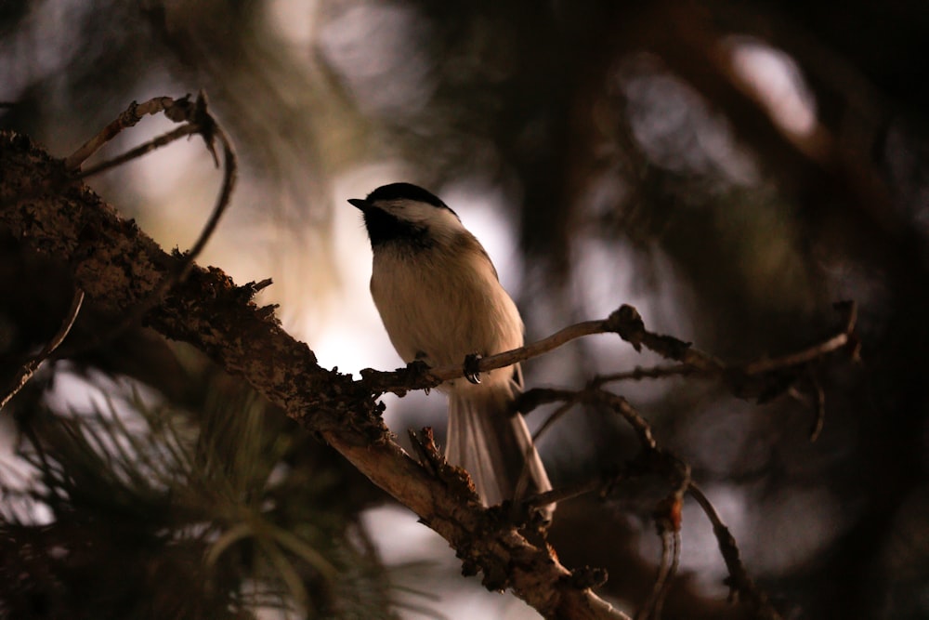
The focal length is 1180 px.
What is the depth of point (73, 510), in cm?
28.0
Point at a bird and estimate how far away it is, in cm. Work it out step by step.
Position in the image: (454, 330)
Endpoints: (393, 185), (543, 520)
Span in the image = sqrt((543 - 393)^2 + (520 - 185)^2) = 367 px
Actual span: about 12.3 cm
Distance from the camera = focal length * actual span / span in the image = 1180 * 12.3 / 367 = 39.5 cm
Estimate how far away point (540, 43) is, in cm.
40.2
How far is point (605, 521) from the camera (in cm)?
39.5
